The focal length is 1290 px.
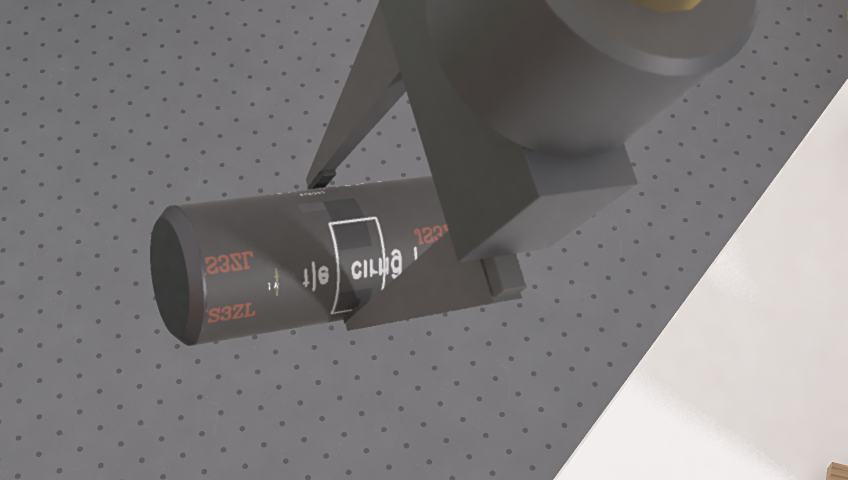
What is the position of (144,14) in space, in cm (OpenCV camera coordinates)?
(-41.0, -33.1, 189.8)

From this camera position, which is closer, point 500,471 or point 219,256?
point 219,256

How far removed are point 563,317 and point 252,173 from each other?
0.465 metres

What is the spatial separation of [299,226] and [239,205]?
0.024 m

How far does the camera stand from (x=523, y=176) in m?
0.355

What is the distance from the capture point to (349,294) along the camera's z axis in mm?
493

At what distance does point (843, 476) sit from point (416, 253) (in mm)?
441

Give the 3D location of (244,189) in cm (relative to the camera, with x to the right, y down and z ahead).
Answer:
(-24.2, -6.8, 174.5)

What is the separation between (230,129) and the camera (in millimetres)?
1795

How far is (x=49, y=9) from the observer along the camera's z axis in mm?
1900

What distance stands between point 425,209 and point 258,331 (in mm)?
81

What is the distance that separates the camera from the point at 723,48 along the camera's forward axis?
32.1 cm

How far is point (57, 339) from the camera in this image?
1.626 metres

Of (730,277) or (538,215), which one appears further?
(730,277)

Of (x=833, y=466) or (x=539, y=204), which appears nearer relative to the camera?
(x=539, y=204)

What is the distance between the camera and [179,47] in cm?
186.8

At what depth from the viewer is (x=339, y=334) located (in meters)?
1.636
